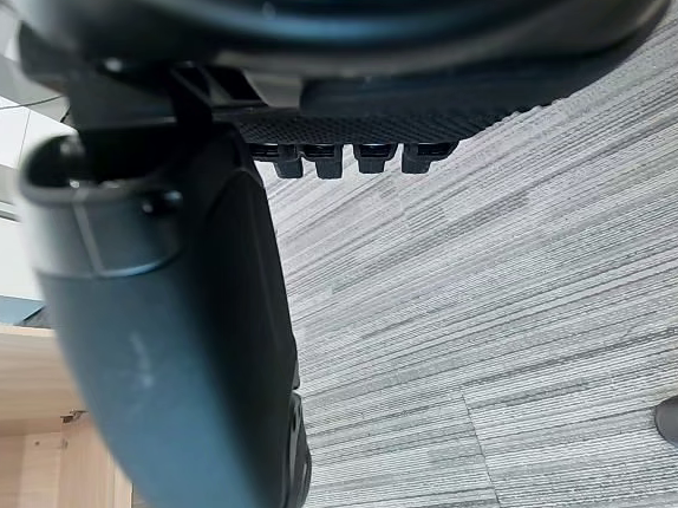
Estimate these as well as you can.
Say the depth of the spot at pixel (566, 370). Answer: 53.1 centimetres.
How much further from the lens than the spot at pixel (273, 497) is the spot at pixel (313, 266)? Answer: 82.9 centimetres.
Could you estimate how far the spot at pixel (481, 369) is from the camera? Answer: 60.8 centimetres.
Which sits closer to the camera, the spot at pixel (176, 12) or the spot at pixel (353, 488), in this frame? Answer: The spot at pixel (176, 12).
